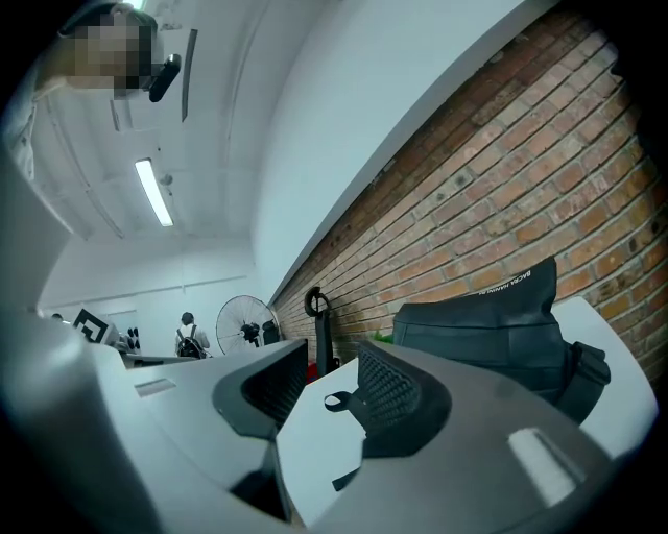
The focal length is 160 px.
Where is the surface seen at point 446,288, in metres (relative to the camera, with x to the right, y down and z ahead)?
(0.378, 0.075, 0.458)

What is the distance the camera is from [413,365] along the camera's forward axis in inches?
2.65

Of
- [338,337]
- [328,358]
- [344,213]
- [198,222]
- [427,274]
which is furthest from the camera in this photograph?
[198,222]

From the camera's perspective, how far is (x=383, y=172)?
0.586 meters

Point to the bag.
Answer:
[491,323]

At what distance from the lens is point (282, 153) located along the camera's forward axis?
1.087 meters

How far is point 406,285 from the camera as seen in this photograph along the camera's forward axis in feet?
1.924

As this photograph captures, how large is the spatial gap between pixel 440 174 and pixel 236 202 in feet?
9.149

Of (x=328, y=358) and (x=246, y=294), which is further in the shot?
(x=246, y=294)

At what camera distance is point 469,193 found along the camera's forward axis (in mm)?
355

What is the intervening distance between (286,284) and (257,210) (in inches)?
49.54

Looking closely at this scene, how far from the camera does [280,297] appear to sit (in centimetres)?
220.7

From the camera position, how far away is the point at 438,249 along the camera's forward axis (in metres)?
0.466

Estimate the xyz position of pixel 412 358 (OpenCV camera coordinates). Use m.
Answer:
(0.044, 0.051, 0.074)

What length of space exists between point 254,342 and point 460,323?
1760 mm

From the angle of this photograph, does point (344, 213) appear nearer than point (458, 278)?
No

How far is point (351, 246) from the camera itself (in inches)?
32.56

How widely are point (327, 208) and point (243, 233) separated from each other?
117.71 inches
